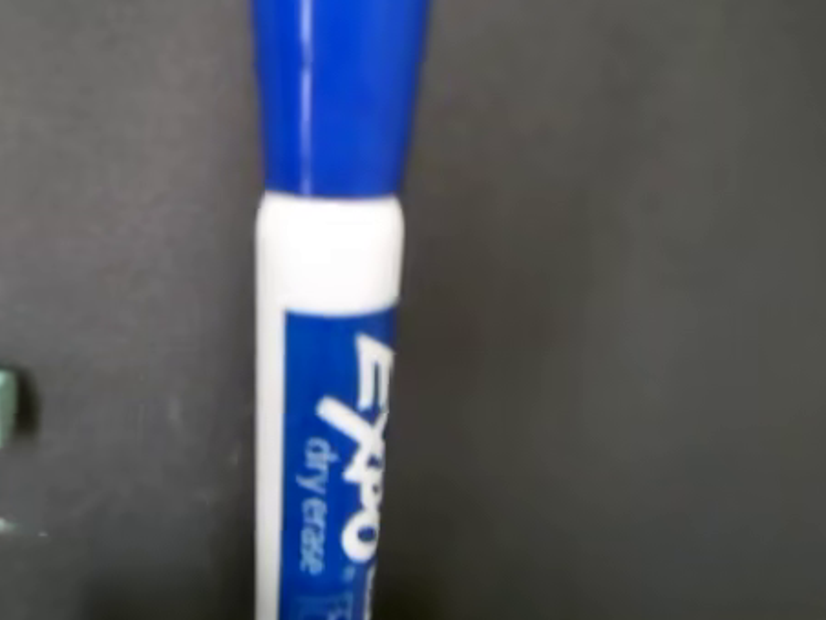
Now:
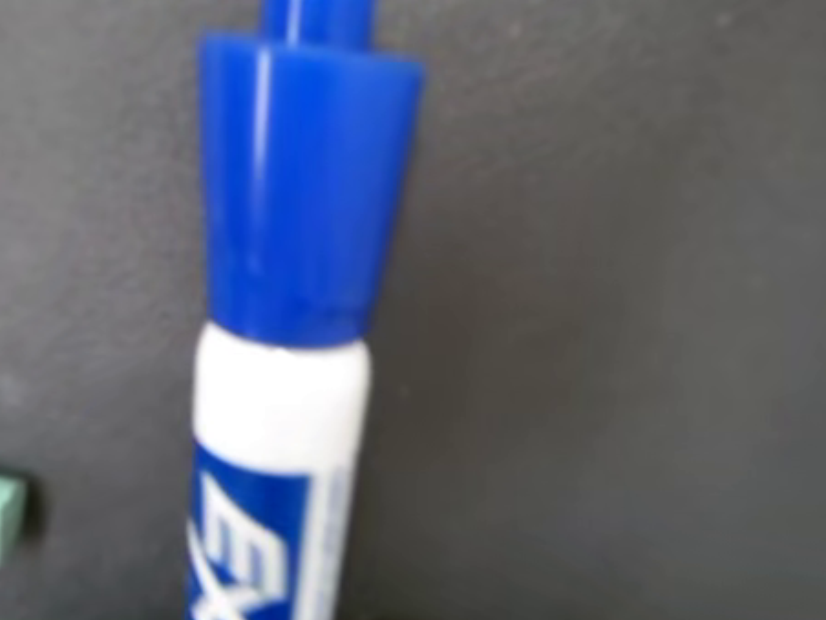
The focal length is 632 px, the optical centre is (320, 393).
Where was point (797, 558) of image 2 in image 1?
[725, 388]
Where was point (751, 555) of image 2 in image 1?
[682, 387]
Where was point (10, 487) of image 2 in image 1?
[1, 375]
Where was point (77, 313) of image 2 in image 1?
[41, 208]
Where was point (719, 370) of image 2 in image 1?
[626, 210]
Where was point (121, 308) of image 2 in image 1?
[80, 199]
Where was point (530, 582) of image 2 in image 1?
[484, 432]
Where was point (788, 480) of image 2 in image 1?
[705, 311]
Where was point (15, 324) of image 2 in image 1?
out of view
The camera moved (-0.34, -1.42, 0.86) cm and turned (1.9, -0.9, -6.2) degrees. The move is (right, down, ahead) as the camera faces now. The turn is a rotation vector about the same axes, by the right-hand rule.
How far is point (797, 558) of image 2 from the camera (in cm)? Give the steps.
In image 1: (725, 388)
Lens distortion: small
Corrected for the turn = (725, 388) rotated by (-1.9, 0.9, 6.2) degrees = (737, 454)
Shift in y = 454 - 558 = -104 px
Pixels from centre = 454 - 393 = 61 px
Depth = (focal length × move down - pixels from centre × move ahead) / shift = (632 × (-1.42) - 61 × 0.86) / (-104) = (-897.44 - 52.46) / (-104) = -949.9 / (-104) = 9.1 cm
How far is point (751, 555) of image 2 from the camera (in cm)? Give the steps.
In image 1: (682, 387)
Lens distortion: small
Corrected for the turn = (682, 387) rotated by (-1.9, 0.9, 6.2) degrees = (693, 448)
Shift in y = 448 - 555 = -107 px
Pixels from centre = 448 - 393 = 55 px
Depth = (focal length × move down - pixels from centre × move ahead) / shift = (632 × (-1.42) - 55 × 0.86) / (-107) = (-897.44 - 47.3) / (-107) = -944.74 / (-107) = 8.8 cm
